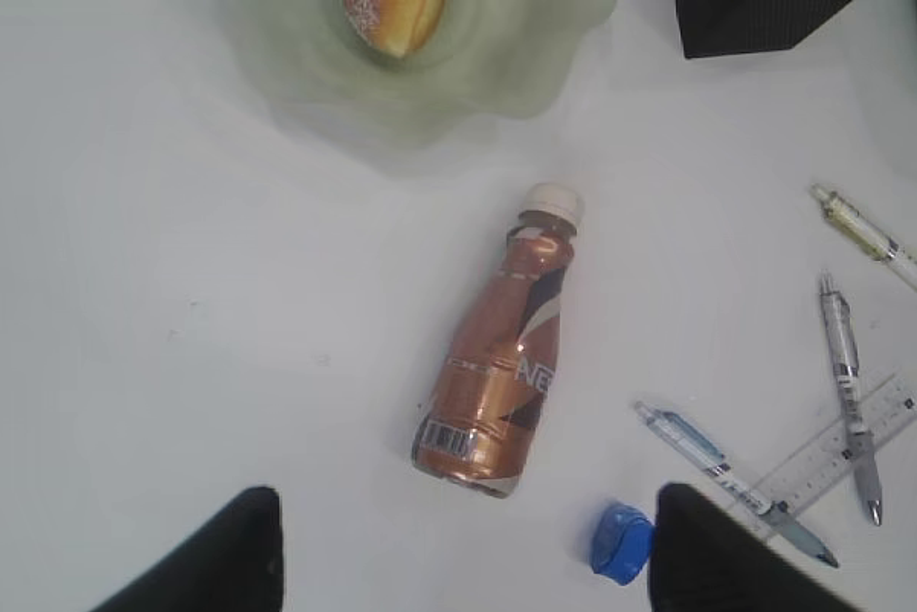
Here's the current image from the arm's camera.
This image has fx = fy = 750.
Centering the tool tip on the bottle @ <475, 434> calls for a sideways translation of 0.6 centimetres right.
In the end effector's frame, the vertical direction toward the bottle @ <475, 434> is down.
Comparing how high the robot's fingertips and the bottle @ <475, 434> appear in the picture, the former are lower.
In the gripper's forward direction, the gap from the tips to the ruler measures 28.2 centimetres.
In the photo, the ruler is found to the right of the gripper.
